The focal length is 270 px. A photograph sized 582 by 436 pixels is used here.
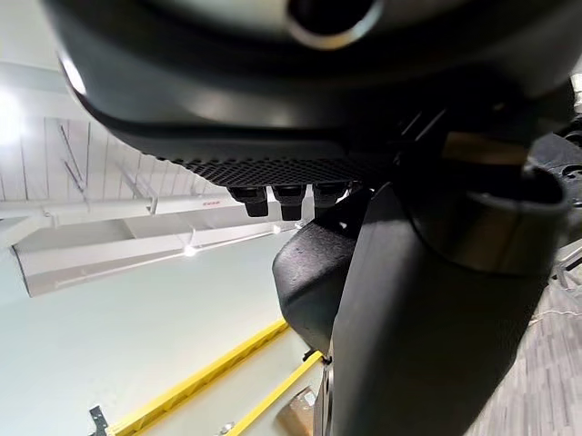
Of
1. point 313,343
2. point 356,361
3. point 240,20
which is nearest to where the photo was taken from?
point 240,20

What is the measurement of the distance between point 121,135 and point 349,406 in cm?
8.6

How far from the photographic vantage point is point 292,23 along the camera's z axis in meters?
0.043

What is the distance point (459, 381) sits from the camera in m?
0.059

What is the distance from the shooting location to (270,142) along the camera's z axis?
0.204 feet

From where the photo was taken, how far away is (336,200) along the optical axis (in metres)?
0.129

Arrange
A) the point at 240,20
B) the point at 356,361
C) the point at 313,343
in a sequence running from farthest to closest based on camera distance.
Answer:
the point at 313,343, the point at 356,361, the point at 240,20

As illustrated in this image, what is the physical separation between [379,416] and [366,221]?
0.156 feet

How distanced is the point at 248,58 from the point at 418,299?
5.4 centimetres

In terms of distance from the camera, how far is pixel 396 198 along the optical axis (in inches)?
2.25

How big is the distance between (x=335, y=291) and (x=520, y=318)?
6.0 cm

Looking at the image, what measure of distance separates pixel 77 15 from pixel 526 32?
6.8 centimetres

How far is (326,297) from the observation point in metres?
0.106

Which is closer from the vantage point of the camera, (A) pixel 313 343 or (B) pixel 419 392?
(B) pixel 419 392

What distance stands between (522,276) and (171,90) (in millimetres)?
71

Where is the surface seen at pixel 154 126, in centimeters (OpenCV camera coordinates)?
(-3.2, -2.2, 6.0)

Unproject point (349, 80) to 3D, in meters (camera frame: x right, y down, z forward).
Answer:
(0.008, -0.027, 0.050)

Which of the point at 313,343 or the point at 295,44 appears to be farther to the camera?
the point at 313,343

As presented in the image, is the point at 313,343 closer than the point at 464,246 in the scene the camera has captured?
No

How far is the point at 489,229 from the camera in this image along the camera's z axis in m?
0.046

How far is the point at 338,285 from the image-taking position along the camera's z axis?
0.103 meters

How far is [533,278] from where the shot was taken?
4.9cm

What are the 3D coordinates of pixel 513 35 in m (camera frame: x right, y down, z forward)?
(0.031, -0.029, 0.041)
